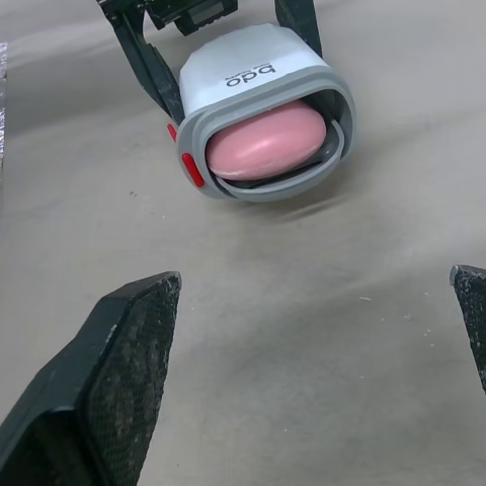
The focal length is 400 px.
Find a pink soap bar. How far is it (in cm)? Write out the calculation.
Location: (270, 142)
Edges: (210, 168), (324, 122)
Apparent span = sqrt((324 - 210)**2 + (168 - 122)**2) = 123 px
Physical span ~ 4.7 cm
Distance = focal length * physical span / apparent span = 400 * 4.7 / 123 = 15.3 cm
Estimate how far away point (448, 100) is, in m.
0.205
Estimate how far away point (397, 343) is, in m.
0.142
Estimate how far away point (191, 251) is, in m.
0.177
